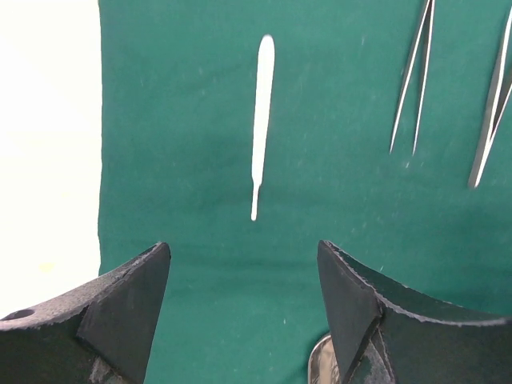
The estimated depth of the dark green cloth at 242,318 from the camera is 264 mm.
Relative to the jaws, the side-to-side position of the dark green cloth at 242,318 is 7 mm left.
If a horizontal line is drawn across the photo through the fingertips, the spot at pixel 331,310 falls below it.
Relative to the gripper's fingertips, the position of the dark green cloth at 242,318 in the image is lower.
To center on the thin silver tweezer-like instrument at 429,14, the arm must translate right.
